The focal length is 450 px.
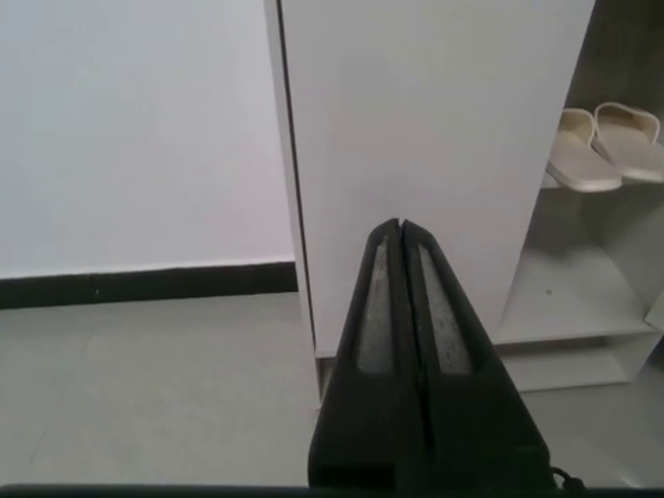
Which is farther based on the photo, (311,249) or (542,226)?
(542,226)

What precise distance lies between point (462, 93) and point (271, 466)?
1.509ft

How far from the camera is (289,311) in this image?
2.286ft

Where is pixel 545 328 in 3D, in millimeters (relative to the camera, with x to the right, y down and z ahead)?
(261, 97, 530)

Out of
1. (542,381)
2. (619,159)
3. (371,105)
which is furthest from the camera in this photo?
(542,381)

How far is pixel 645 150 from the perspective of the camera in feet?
1.537

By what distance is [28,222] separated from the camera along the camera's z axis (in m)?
0.634

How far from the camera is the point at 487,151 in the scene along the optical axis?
0.353 meters

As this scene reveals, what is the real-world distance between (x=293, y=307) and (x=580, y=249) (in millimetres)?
431

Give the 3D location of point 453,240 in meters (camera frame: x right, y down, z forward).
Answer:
(0.112, -0.008, 0.409)

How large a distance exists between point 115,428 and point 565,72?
0.626 m

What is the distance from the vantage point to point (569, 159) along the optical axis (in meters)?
0.457

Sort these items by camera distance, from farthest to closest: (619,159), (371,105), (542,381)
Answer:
(542,381), (619,159), (371,105)

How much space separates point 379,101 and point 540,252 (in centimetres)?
40.6

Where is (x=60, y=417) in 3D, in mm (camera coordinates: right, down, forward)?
(-348, 216, 593)

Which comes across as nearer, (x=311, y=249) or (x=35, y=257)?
(x=311, y=249)

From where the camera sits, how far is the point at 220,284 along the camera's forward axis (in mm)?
707

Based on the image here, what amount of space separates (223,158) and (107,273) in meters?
0.260

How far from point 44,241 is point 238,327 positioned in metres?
0.293

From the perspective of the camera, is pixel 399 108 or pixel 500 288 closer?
pixel 399 108

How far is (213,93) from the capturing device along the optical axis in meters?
0.544

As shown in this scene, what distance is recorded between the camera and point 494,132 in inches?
13.51

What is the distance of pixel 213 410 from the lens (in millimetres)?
590
